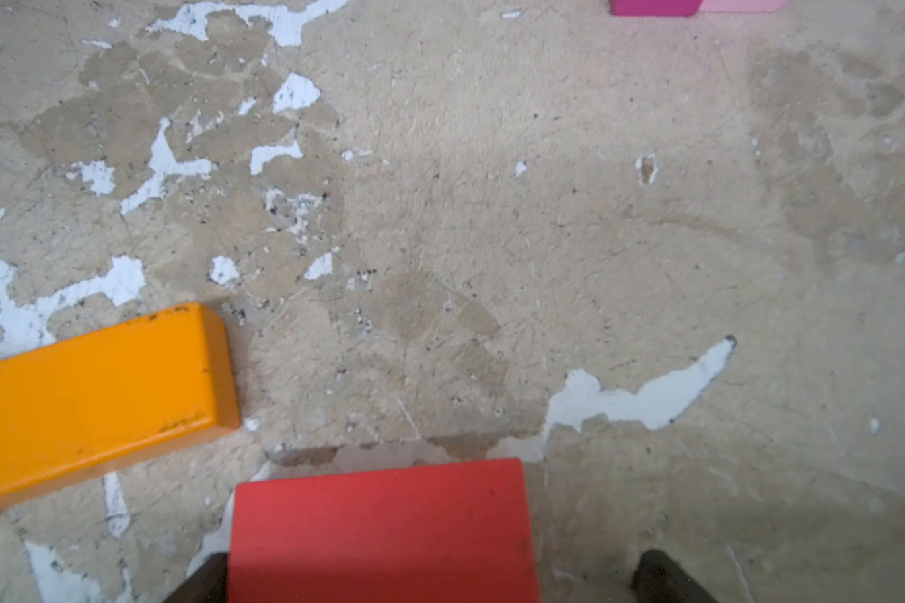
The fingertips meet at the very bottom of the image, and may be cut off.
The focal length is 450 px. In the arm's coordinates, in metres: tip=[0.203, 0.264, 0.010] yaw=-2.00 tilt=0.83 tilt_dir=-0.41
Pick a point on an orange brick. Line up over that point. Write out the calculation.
Orange brick: pixel (76, 409)
Spot straight below the gripper: (430, 581)
Error right in the picture ~ -0.074 m
Error up in the picture ~ 0.033 m
Picture right, in the arm's axes = (cos(yaw), sin(yaw)) = (cos(-2.00), sin(-2.00)) = (-0.416, -0.909)
Picture up, in the arm's axes = (-sin(yaw), cos(yaw)) = (0.909, -0.416)
Move = error right * picture right + error up * picture up = -0.074 * (-0.416, -0.909) + 0.033 * (0.909, -0.416) = (0.061, 0.054) m
Target = tip + move = (0.203, 0.264) + (0.061, 0.054) = (0.264, 0.318) m
Length of the move = sqrt(0.061**2 + 0.054**2) = 0.081 m
Lined up before moving (within 0.02 m)? 0.081 >= 0.02, so no
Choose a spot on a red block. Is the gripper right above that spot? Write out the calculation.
Red block: pixel (372, 557)
Spot straight below the gripper: (430, 581)
Error right in the picture ~ -0.010 m
Error up in the picture ~ 0.005 m
Picture right, in the arm's axes = (cos(yaw), sin(yaw)) = (cos(-2.00), sin(-2.00)) = (-0.416, -0.909)
Picture up, in the arm's axes = (-sin(yaw), cos(yaw)) = (0.909, -0.416)
Move = error right * picture right + error up * picture up = -0.010 * (-0.416, -0.909) + 0.005 * (0.909, -0.416) = (0.009, 0.007) m
Target = tip + move = (0.203, 0.264) + (0.009, 0.007) = (0.212, 0.271) m
Length of the move = sqrt(0.009**2 + 0.007**2) = 0.011 m
Lined up (within 0.02 m)? 0.011 < 0.02, so yes
